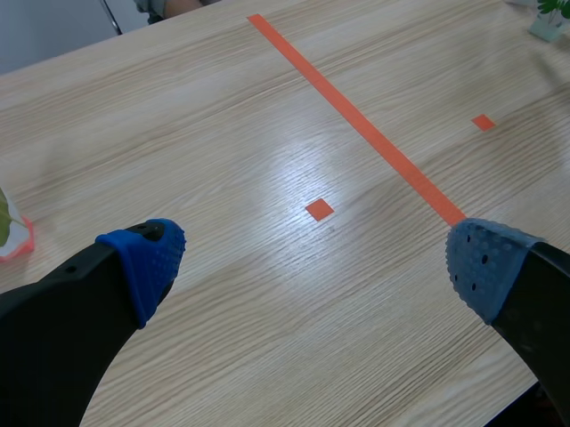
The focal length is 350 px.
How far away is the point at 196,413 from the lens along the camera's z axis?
256 millimetres

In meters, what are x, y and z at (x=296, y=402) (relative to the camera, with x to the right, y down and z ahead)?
(0.006, 0.135, 0.257)

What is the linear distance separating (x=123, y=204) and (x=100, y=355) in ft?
0.969

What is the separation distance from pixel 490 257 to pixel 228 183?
0.960ft

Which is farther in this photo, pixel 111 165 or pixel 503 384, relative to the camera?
pixel 111 165

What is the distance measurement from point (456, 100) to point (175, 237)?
1.322 ft

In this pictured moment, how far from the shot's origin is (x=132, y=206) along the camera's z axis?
345 millimetres

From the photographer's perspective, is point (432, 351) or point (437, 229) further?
point (437, 229)

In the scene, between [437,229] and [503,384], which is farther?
[437,229]

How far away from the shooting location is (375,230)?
32.4 centimetres

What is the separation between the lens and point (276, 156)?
1.216 ft

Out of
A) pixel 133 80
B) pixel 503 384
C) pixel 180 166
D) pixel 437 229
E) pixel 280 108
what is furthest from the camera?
pixel 133 80

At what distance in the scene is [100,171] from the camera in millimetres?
368

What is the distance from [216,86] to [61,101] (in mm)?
189

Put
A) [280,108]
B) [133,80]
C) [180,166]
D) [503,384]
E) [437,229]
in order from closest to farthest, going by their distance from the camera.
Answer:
1. [503,384]
2. [437,229]
3. [180,166]
4. [280,108]
5. [133,80]

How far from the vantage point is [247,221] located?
1.094 feet

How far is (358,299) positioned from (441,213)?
4.70 inches

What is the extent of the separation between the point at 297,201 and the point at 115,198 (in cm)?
18.3

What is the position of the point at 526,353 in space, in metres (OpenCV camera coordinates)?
(0.057, 0.032, 0.083)

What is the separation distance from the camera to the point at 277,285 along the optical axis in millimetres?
302

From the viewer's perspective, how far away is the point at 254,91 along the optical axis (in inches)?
16.54

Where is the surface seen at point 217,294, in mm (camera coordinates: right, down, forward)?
(-60, 64, 299)

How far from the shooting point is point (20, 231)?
11.97 inches
